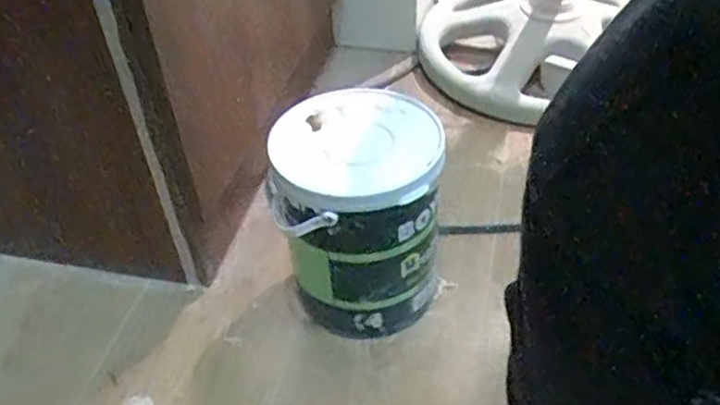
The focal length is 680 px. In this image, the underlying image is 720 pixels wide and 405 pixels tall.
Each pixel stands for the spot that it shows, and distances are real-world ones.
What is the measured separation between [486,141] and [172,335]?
1.791 ft

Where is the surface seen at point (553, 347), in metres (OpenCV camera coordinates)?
(0.099, 0.074, 0.351)

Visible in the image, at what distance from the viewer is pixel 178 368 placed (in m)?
0.742

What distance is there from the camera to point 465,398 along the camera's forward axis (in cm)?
69.1

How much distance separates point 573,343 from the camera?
0.349 m

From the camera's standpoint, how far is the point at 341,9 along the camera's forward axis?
1136 millimetres

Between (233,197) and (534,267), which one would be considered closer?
(534,267)

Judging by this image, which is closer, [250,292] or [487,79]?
[250,292]

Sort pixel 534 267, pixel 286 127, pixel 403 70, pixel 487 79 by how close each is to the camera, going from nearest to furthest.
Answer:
pixel 534 267
pixel 286 127
pixel 487 79
pixel 403 70

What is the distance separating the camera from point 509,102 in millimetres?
1089

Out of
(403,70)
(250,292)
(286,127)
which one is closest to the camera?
(286,127)

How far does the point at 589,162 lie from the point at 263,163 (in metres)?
0.661

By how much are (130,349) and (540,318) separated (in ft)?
1.835

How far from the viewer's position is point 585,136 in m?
0.330

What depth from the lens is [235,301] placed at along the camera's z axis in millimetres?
810

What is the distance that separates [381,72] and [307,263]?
1.978 ft

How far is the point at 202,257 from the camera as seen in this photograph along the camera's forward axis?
859 millimetres

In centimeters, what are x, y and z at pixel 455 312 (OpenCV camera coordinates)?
(10.8, 12.5, 77.2)

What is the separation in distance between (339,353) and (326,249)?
0.146 m

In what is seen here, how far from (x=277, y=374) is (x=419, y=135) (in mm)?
294

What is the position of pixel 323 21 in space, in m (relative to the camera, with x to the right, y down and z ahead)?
(-0.058, -0.288, 1.089)

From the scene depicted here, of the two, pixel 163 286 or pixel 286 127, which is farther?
pixel 163 286

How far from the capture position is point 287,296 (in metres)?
0.813
